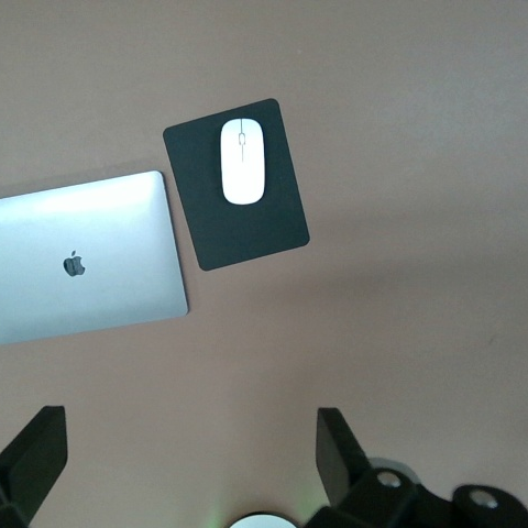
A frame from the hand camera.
(1) Which way would a fan aimed from the white mouse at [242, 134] at the laptop push the air, right or left as seen by the camera? Format: JSON
Solution: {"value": "left"}
(2) Would the white mouse have a smaller row number than the laptop in an image array where row 0 is the top? Format: JSON
Solution: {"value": "yes"}
(3) To photograph it on a seamless paper sweep, which of the laptop or the white mouse would need the shorter sheet? Format: JSON
Solution: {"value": "the white mouse"}
(4) If the white mouse and the laptop swapped places, which one would move leftward in the picture, the laptop or the white mouse? Format: JSON
Solution: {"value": "the white mouse"}
(5) Would placing the white mouse require less free space than placing the laptop? Format: JSON
Solution: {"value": "yes"}
(6) Which of the white mouse or the laptop sits with a smaller gap to the image's lower border? Format: JSON
Solution: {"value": "the laptop"}
